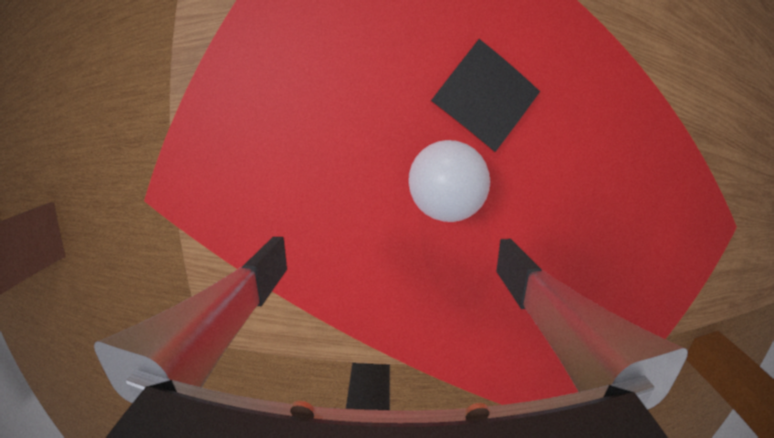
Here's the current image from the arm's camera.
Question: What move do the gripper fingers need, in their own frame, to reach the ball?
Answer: 35 mm to the right, 30 mm up and 47 mm forward

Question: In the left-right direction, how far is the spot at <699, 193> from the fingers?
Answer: 357 mm to the right

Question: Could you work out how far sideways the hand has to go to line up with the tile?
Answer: 72 mm to the right

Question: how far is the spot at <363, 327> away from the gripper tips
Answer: 158 mm

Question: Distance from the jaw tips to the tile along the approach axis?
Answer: 100 mm

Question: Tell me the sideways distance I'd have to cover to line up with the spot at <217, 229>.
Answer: 157 mm to the left

